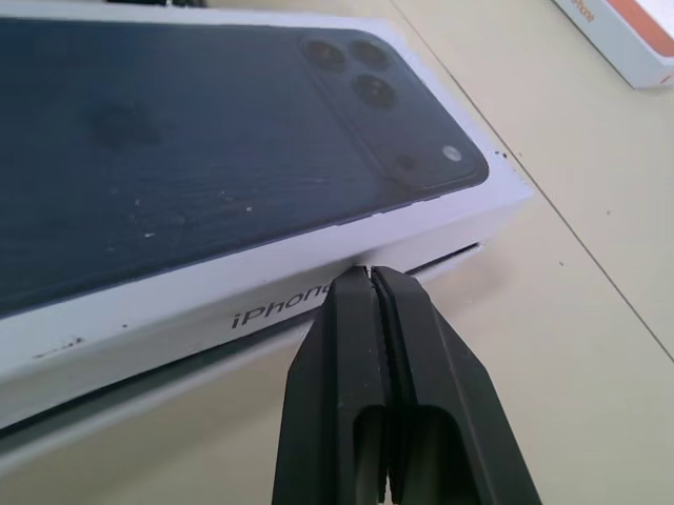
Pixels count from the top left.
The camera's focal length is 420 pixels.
The distance between the camera and the surface at (455,340) comes out to 7 centimeters.
The distance between the camera and the white box at (137,335) comes out to 8 centimeters.
The distance between the camera and the surface at (369,95) comes out to 14 centimeters.
The distance between the camera and the surface at (231,257) comes out to 9 centimeters.
The distance between the camera and the surface at (135,229) comes out to 8 centimeters.
The distance between the camera and the surface at (101,103) comes out to 10 centimeters.
Straight-line distance, the surface at (455,340) to the white box at (137,335): 6 centimeters.
